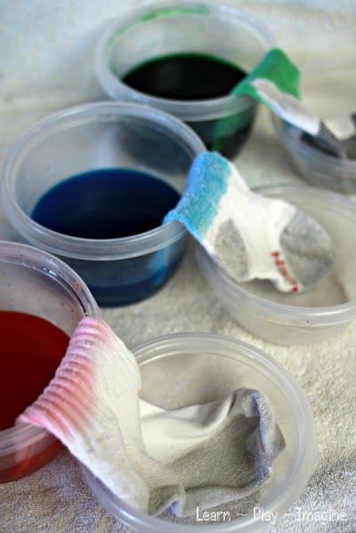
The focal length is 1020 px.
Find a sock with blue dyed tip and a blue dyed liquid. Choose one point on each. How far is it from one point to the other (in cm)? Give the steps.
Sock with blue dyed tip: pixel (252, 228), depth ≈ 58.1 cm
Blue dyed liquid: pixel (114, 220), depth ≈ 58.7 cm
Offset in the image plane ≈ 7.9 cm
Depth offset = 58.7 − 58.1 = 0.6 cm
Straight-line distance = √(offset in the image plane² + depth offset²) = √(7.9² + 0.6²) = 7.9 cm
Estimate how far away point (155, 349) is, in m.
0.532
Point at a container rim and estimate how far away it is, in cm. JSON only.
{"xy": [278, 379], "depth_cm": 52.5}
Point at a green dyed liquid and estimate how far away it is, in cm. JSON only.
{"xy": [185, 76], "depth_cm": 65.3}
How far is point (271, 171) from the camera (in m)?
0.651
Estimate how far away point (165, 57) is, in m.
0.664
